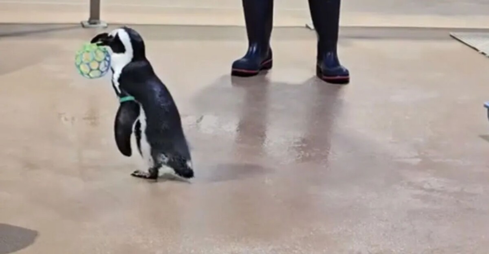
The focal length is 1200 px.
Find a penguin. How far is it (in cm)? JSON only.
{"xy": [145, 108], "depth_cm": 353.7}
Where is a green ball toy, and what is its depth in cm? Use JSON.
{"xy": [92, 61], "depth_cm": 356.5}
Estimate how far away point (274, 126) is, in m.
4.268
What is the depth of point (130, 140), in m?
3.580
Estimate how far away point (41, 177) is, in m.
3.632
